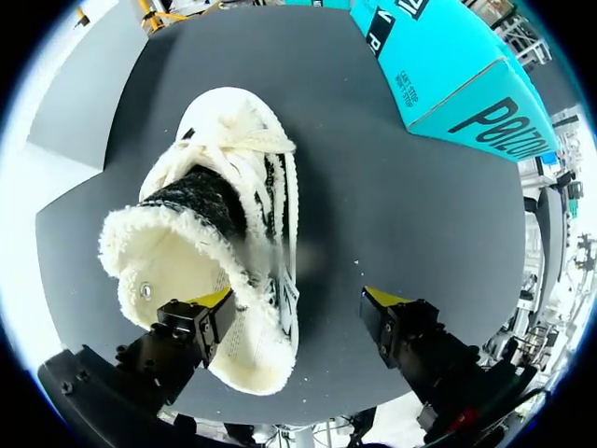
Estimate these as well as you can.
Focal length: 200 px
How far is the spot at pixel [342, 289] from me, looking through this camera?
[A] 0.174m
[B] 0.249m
A
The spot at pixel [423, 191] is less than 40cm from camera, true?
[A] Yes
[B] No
A
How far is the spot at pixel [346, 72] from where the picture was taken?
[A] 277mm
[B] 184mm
B
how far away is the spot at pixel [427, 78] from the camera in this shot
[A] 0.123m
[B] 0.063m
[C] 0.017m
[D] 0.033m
A
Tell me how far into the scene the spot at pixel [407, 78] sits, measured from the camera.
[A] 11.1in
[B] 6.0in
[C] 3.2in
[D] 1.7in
B
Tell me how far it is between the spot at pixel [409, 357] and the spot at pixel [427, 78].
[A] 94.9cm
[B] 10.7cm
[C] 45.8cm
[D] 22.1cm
D
